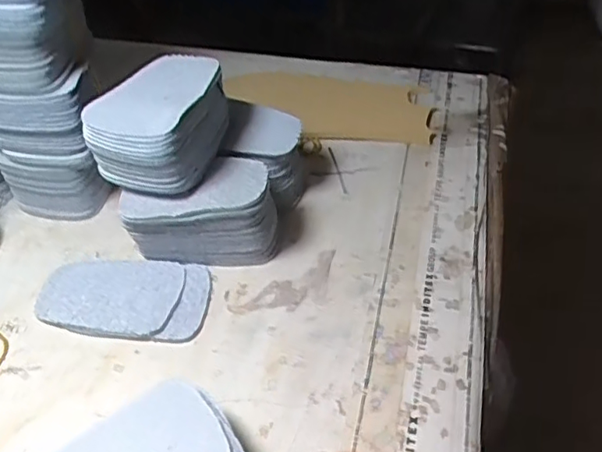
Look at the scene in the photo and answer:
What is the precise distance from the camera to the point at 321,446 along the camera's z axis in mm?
334

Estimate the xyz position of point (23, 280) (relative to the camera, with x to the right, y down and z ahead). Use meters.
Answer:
(-0.204, 0.040, 0.433)

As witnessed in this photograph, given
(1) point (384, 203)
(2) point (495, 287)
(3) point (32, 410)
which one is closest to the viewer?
(3) point (32, 410)

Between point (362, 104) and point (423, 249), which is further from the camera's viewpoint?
point (362, 104)

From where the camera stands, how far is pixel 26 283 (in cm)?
43.1

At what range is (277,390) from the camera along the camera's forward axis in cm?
36.0

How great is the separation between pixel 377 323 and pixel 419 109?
25.1 cm

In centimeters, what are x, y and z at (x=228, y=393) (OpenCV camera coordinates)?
(-4.4, 10.3, 36.2)

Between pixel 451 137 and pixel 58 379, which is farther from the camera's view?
pixel 451 137

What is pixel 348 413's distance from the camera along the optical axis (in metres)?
0.347

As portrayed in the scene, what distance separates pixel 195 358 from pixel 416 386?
0.140 m

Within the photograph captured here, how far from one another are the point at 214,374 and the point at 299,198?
0.174m

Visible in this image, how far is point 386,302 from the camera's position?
1.321ft

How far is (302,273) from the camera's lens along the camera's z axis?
0.431 metres

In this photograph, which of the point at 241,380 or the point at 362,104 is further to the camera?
the point at 362,104

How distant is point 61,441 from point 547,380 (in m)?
1.167

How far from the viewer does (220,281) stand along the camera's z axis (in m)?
0.427

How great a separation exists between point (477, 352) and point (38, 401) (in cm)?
27.4

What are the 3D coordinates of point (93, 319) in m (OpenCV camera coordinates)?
(-0.140, 0.063, 0.396)

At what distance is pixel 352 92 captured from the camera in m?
0.622

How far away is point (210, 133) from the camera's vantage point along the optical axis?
0.419 metres

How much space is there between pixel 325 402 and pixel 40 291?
0.220 meters

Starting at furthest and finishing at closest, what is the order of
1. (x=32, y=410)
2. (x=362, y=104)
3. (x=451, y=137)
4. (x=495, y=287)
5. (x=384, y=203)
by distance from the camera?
1. (x=362, y=104)
2. (x=451, y=137)
3. (x=384, y=203)
4. (x=495, y=287)
5. (x=32, y=410)
